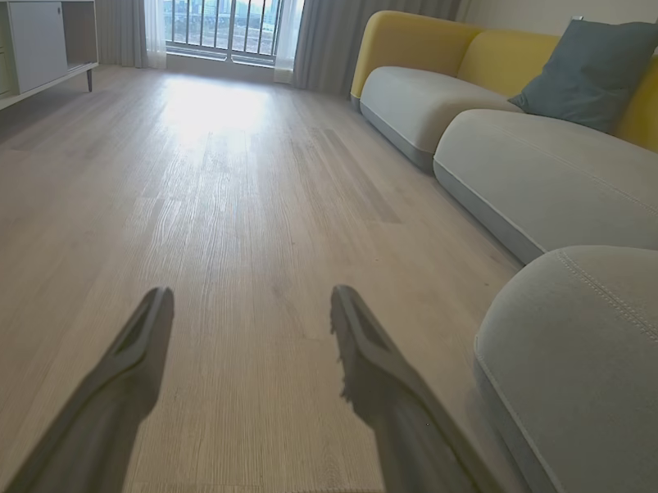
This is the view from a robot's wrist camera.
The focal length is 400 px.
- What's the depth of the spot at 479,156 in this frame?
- ~5.0 ft
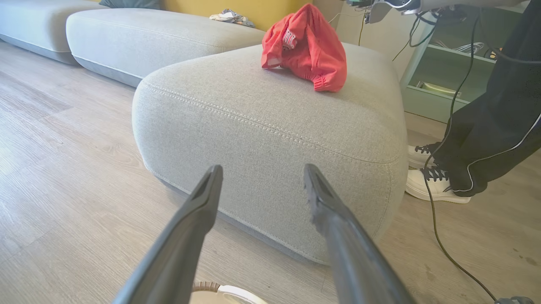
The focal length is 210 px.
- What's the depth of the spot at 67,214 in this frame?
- ~1.7 ft
